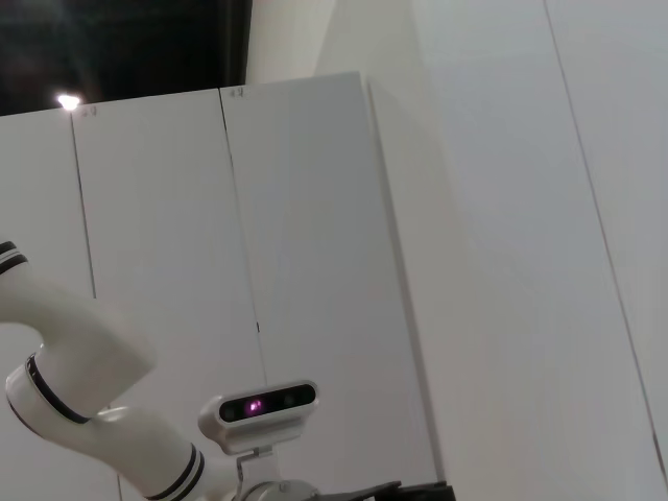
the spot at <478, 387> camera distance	3.7 ft
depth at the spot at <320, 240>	4.8 ft
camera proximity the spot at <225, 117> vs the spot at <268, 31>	the spot at <225, 117>
